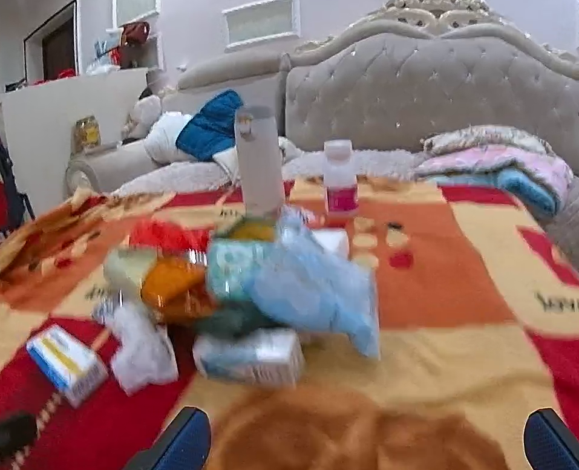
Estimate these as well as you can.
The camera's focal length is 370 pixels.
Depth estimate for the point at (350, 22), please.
178.4 centimeters, roughly.
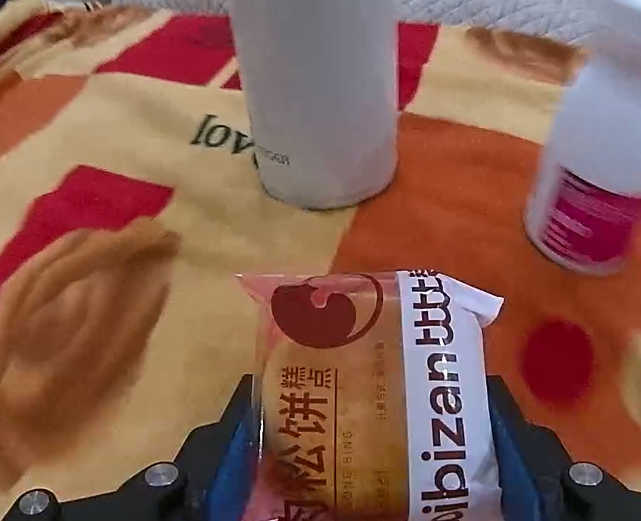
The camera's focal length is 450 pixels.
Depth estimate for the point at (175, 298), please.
17.1 centimeters, roughly.
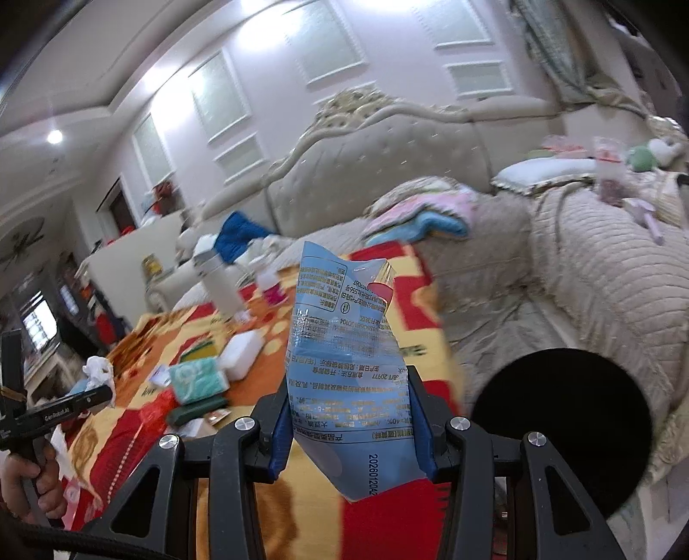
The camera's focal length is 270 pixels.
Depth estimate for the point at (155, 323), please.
80.9 centimeters, roughly.
